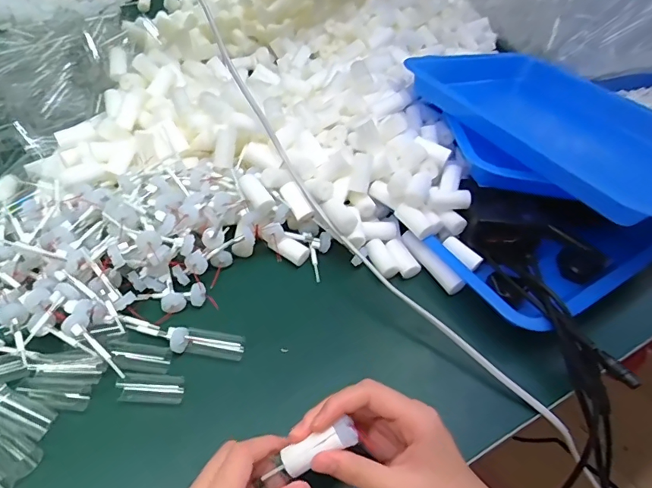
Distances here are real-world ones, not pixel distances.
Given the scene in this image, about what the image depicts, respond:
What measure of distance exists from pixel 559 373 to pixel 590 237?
178 millimetres

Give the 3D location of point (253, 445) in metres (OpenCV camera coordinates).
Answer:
(-0.045, 0.125, 0.282)

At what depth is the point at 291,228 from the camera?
48.9 cm

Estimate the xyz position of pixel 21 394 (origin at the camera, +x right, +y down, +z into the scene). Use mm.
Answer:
(-227, 112, 331)

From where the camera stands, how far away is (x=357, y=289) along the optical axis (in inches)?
17.93

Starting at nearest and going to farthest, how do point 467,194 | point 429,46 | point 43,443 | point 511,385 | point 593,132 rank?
point 43,443
point 511,385
point 467,194
point 593,132
point 429,46

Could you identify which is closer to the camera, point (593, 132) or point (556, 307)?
point (556, 307)

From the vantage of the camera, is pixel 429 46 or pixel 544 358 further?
pixel 429 46

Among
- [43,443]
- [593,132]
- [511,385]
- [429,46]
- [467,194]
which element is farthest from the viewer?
[429,46]

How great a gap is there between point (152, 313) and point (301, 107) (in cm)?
28.7

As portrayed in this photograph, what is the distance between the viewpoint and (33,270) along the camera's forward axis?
39.8 centimetres

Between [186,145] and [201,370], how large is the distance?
259mm

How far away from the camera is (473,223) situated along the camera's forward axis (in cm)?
47.6

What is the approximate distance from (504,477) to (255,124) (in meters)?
0.48

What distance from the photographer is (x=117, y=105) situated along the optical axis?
523mm

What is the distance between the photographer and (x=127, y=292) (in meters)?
0.40

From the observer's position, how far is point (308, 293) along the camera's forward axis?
1.473 feet

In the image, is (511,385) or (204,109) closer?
(511,385)

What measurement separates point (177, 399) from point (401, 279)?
0.24 m

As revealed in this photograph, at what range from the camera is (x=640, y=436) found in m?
1.19

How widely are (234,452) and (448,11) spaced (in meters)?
0.82

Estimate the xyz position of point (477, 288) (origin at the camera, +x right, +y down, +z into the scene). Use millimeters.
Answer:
(140, 41, 433)

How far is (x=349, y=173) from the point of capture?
18.99 inches
